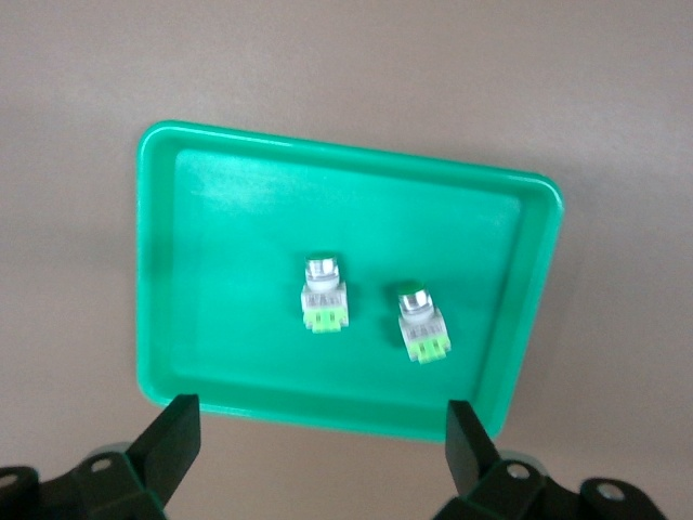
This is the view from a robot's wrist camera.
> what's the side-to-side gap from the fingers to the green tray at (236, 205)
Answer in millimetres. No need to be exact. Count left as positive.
86
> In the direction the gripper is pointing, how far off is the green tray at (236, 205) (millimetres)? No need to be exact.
199
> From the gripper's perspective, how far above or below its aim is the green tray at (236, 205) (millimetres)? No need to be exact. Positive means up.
95
